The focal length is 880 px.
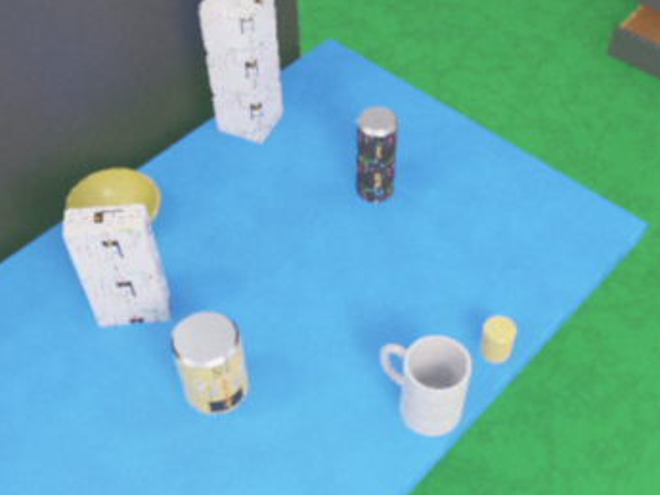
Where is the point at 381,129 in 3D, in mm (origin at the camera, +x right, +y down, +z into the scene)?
(66, -150, 1126)

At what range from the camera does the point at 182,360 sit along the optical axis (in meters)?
0.94

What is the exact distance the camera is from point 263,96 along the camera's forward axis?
1258mm

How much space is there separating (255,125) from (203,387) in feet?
1.49

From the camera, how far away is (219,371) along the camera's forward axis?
94.8cm

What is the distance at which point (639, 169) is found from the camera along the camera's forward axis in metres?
2.20

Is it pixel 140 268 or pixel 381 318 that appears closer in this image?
pixel 140 268

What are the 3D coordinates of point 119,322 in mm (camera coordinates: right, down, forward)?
(-259, 93, 1097)

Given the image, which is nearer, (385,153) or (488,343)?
(488,343)

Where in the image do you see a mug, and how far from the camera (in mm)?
[435, 373], 1019 mm

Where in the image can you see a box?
[242,58]

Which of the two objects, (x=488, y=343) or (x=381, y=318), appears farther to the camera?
(x=381, y=318)

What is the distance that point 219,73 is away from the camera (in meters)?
1.24

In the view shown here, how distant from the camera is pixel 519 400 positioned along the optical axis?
1.78 meters

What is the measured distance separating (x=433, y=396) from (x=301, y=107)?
583 mm

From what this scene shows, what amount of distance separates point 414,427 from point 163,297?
340mm

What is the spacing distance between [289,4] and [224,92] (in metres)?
0.29

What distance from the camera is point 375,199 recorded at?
1215 mm

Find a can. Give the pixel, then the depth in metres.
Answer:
(375, 153), 1.149 metres

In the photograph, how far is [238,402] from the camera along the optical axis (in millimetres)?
1017
